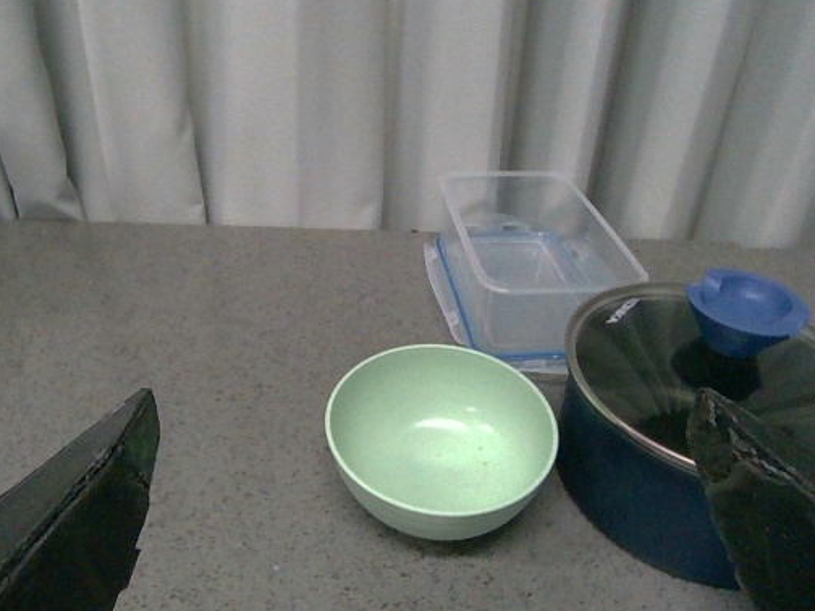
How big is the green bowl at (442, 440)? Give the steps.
Physical size ≈ 13.8 cm
Edge pixels: (364, 361), (517, 514)
Size in the image = √((517 − 364)² + (514 − 361)²) = 216 px
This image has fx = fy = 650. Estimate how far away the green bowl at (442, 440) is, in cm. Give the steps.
Depth = focal length × physical size ÷ size in the image = 650 × 13.8 ÷ 216 = 41.5 cm
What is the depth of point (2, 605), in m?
0.066
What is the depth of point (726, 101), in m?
0.635
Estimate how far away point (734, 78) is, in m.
0.622
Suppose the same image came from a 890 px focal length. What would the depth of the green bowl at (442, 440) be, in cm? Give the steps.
Depth = focal length × physical size ÷ size in the image = 890 × 13.8 ÷ 216 = 56.9 cm
